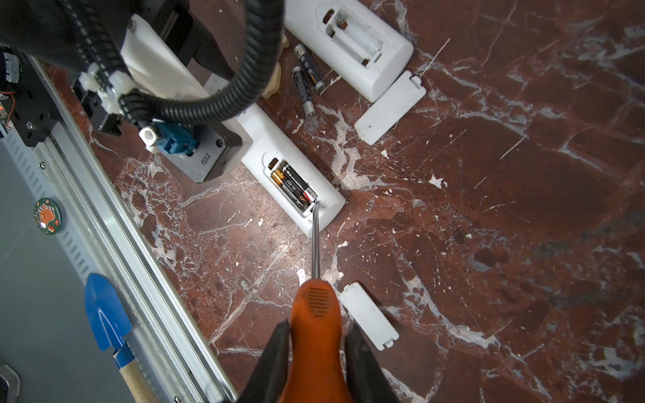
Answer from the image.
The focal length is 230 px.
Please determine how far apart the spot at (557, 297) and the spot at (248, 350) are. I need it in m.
About 0.298 metres
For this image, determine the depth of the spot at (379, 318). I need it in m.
About 0.215 metres
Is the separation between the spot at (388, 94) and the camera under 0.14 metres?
Nope
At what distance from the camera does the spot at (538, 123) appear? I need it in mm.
About 178 millimetres
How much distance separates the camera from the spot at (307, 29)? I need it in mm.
About 197 millimetres
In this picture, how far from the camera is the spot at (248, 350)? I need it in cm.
About 26.4 centimetres
